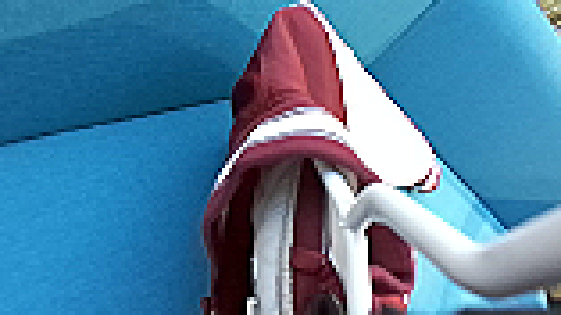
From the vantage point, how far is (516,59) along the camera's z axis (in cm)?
69.0

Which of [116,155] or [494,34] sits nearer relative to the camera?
[116,155]

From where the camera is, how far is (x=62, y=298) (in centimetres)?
29.9

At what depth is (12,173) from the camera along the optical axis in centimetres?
32.1

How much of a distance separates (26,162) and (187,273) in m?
0.209

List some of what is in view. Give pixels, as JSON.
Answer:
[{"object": "hanger", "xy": [401, 220]}]

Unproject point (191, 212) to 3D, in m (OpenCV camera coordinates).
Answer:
(-0.114, 0.071, 0.407)

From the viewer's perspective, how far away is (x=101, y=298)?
1.037 feet

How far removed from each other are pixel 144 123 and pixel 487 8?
2.263 ft

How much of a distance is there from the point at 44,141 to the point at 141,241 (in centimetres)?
15.2

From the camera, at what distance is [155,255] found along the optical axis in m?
0.362

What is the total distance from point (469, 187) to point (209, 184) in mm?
798

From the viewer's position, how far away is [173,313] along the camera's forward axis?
1.136 feet

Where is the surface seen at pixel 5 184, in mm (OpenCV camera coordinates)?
(-274, 27, 314)

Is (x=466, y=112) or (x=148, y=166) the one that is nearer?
(x=148, y=166)

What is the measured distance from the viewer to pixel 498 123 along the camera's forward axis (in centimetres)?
77.7

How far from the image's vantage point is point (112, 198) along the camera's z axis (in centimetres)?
36.2
